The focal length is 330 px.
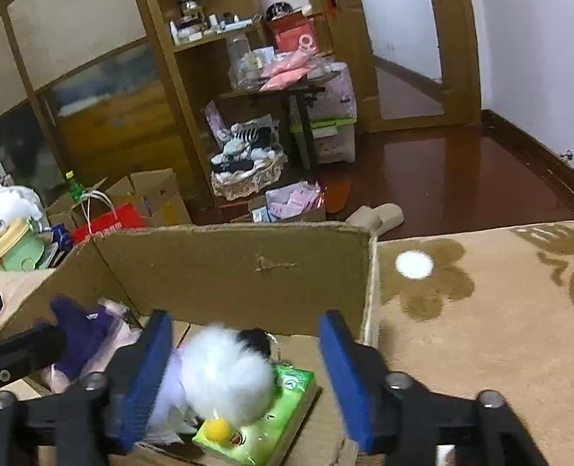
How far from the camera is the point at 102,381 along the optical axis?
0.07 meters

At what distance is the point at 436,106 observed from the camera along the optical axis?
1.72 metres

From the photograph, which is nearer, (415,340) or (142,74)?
(415,340)

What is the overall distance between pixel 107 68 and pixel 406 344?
1.46 m

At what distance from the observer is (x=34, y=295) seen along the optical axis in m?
0.20

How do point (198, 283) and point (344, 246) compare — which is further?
point (198, 283)

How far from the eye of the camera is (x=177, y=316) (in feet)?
0.97

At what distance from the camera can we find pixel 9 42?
901mm

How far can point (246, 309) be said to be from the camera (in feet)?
0.85

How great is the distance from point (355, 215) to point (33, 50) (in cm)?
149.0

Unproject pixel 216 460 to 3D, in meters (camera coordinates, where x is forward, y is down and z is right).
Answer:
(0.181, 0.154, -0.042)

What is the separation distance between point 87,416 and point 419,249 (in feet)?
1.01

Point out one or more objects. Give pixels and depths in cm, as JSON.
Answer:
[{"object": "green packet", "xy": [275, 418], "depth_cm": 17.3}, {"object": "beige floral blanket", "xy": [516, 332], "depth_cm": 20.6}]

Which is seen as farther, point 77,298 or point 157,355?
point 77,298

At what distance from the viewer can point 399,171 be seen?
1.43m

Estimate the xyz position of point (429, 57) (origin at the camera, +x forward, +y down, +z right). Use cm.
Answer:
(154.3, -96.6, 82.6)

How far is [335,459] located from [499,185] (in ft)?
4.83

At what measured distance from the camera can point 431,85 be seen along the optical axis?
1643mm
